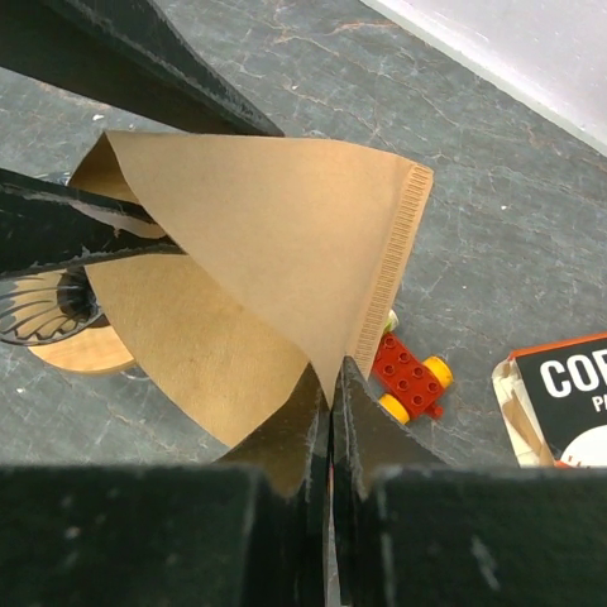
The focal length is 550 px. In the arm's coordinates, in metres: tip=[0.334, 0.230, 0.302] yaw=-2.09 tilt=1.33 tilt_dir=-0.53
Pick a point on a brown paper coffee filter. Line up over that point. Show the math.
Brown paper coffee filter: pixel (291, 214)
Spot straight below the gripper: (326, 494)
Error right in the image ≈ -0.010 m
Error up in the image ≈ 0.024 m
Image right, in the arm's axes = (cos(yaw), sin(yaw)) = (cos(-2.09), sin(-2.09)) = (-0.496, -0.868)
Image up, in the arm's axes = (-sin(yaw), cos(yaw)) = (0.868, -0.496)
Move = error right × image right + error up × image up = -0.010 × (-0.496, -0.868) + 0.024 × (0.868, -0.496) = (0.026, -0.003) m
New position = tip + move = (0.334, 0.230) + (0.026, -0.003) = (0.360, 0.227) m
Length of the move = √(0.026² + (-0.003)²) = 0.026 m
Lined up to begin with (within 0.02 m)? 0.026 ≥ 0.02, so no
